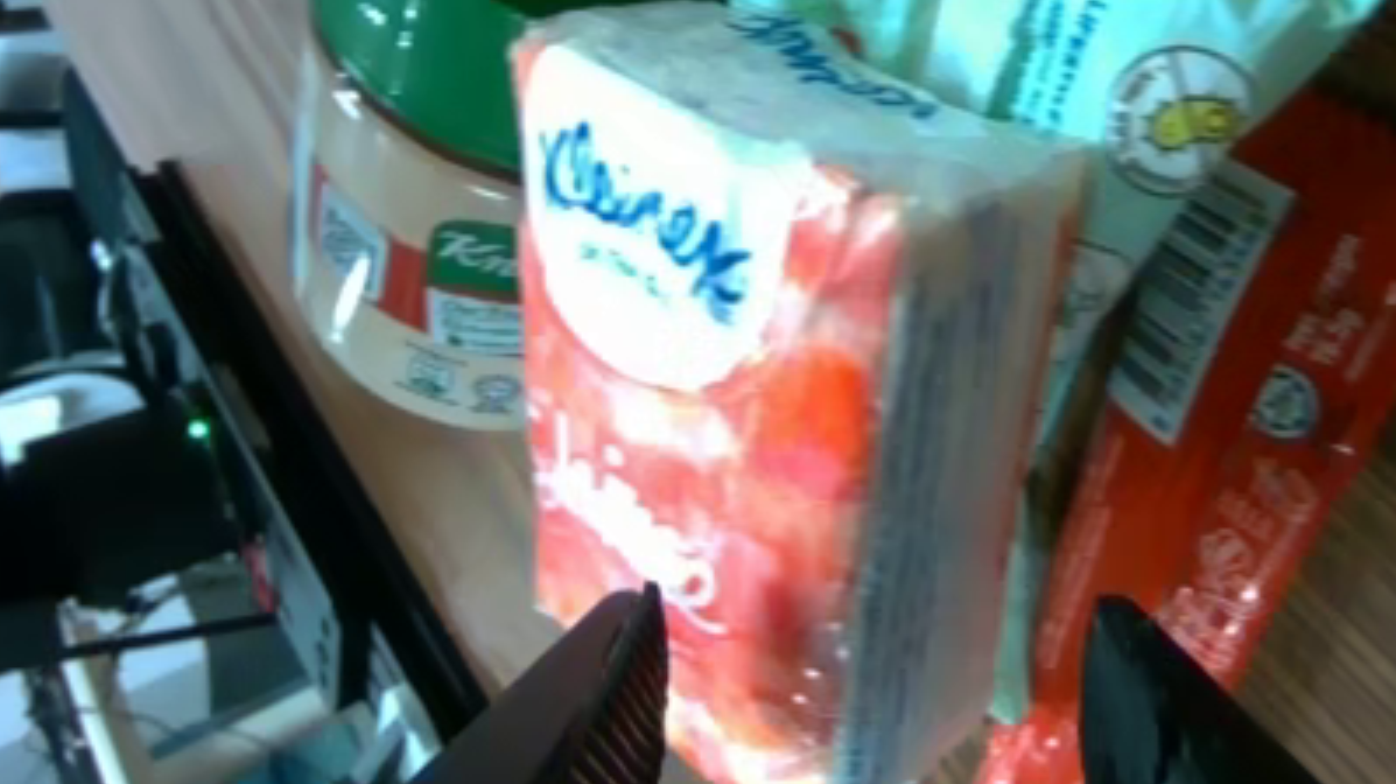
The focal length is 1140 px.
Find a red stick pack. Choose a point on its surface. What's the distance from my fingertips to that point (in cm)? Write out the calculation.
Where the fingertips would meet: at (868, 648), depth ≈ 9.5 cm
Red stick pack: at (1320, 253), depth ≈ 11.8 cm
Ahead = object depth − fingertip depth = 11.8 − 9.5 = 2.3 cm
Right of the fingertips ≈ 4.7 cm
Down from the fingertips ≈ -3.2 cm
Distance = √(ahead² + right² + down²) = √(2.3² + 4.7² + (-3.2)²) = 6.1 cm
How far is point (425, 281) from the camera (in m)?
0.153
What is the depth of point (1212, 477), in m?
0.130
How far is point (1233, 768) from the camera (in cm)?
6.4
